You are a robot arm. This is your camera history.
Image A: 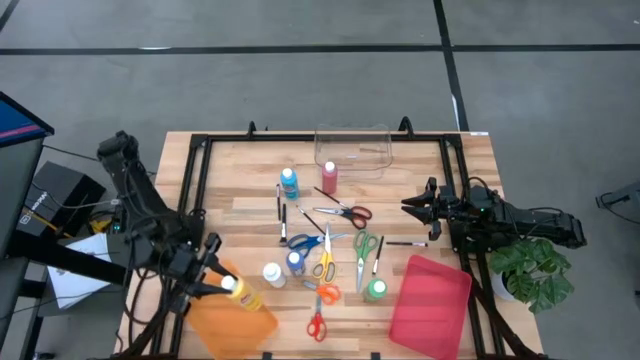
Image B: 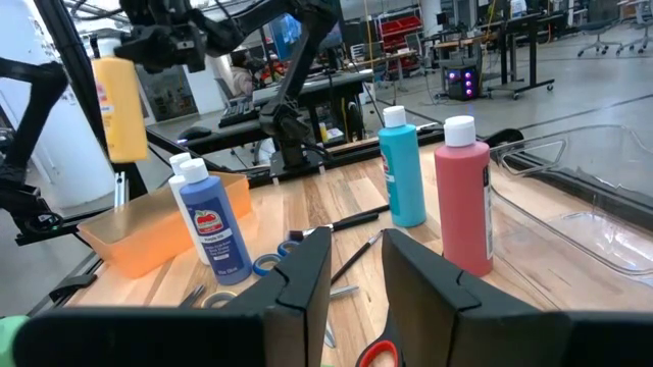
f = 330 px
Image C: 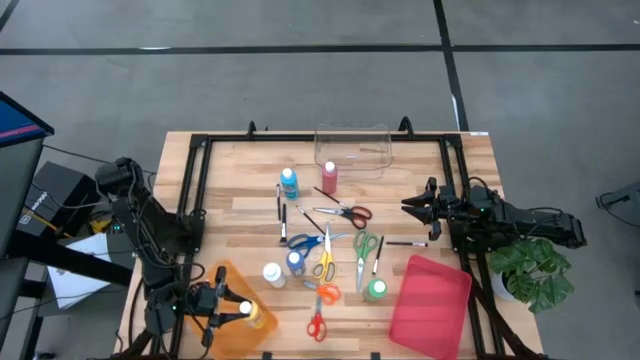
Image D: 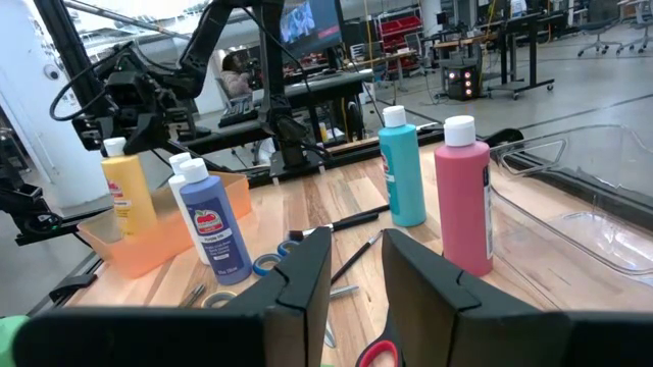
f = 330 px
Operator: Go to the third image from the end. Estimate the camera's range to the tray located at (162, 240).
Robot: The distance from the camera to the tray located at (162, 240) is 0.51 m.
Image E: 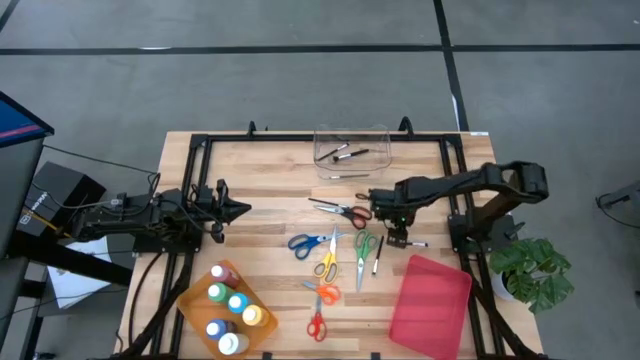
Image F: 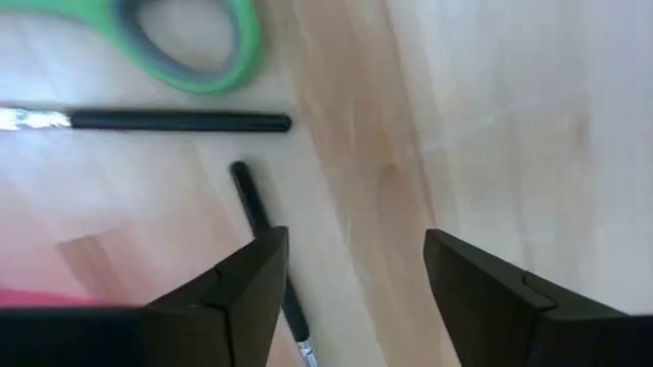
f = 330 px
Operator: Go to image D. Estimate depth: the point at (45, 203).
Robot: The picture puts the point at (45, 203) at a depth of 0.76 m.
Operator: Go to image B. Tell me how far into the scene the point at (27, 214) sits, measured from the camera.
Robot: In camera coordinates, the point at (27, 214) has a depth of 0.73 m.
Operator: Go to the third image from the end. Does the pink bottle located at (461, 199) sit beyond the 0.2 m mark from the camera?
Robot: Yep
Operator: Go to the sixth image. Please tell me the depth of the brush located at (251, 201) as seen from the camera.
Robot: The brush located at (251, 201) has a depth from the camera of 0.14 m.
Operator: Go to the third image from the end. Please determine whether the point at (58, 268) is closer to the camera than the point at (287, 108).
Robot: Nope
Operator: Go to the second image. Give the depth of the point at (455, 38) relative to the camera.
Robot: The camera sees the point at (455, 38) at a depth of 4.70 m.
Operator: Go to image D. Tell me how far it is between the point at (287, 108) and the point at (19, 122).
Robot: Taking depth into account, the point at (287, 108) and the point at (19, 122) are 4.03 m apart.
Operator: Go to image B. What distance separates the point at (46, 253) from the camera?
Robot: The estimated depth of the point at (46, 253) from the camera is 3.01 m.
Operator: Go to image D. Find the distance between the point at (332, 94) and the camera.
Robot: From where the picture was taken, the point at (332, 94) is about 1.28 m away.
